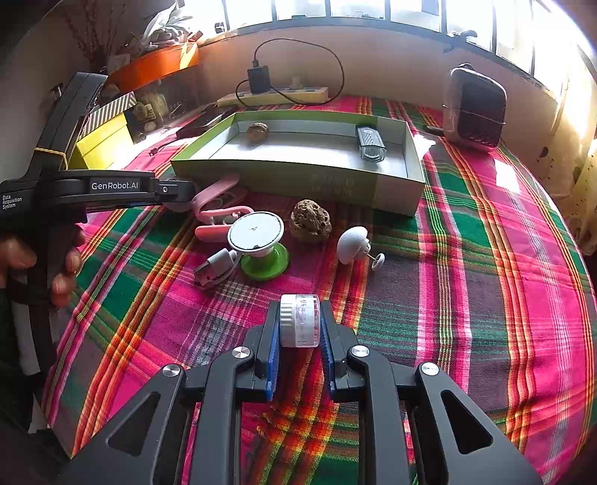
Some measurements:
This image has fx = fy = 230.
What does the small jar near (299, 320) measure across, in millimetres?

19 millimetres, roughly.

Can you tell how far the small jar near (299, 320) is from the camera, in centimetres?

It's about 10.2 centimetres away.

